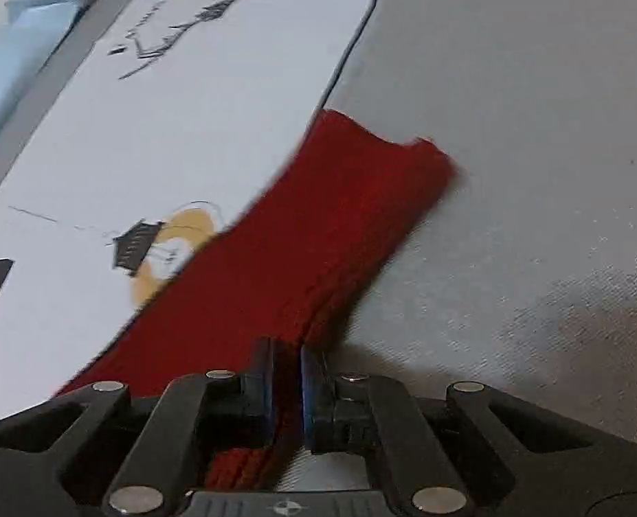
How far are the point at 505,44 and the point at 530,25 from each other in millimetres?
19

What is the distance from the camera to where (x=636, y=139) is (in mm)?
167

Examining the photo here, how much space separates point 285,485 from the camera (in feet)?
0.462

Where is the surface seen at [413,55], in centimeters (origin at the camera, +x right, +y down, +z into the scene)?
(4.8, -10.1, 24.0)

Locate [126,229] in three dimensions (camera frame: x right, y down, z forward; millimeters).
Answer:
(-107, -15, 273)

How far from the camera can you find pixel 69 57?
1.546 feet

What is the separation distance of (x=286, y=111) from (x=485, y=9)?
0.120m

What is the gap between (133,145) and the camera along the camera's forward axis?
314 mm

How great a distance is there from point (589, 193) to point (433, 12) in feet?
0.468

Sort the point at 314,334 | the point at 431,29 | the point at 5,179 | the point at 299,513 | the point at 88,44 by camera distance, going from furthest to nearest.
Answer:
the point at 88,44
the point at 5,179
the point at 431,29
the point at 314,334
the point at 299,513

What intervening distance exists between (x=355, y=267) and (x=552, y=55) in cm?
13.7

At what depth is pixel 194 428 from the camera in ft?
0.258

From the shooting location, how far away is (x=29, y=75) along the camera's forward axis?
481 mm

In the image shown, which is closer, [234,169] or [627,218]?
[627,218]

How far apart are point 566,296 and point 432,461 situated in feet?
0.358

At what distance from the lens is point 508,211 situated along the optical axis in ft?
0.588

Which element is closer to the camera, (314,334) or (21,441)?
(21,441)

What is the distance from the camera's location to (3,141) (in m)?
0.447

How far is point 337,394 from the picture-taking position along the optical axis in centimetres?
10.1

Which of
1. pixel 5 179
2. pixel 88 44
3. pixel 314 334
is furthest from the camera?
pixel 88 44

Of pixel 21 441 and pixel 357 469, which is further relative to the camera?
pixel 357 469

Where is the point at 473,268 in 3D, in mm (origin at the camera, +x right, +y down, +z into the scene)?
(54, 4, 175)

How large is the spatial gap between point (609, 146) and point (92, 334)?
253 mm
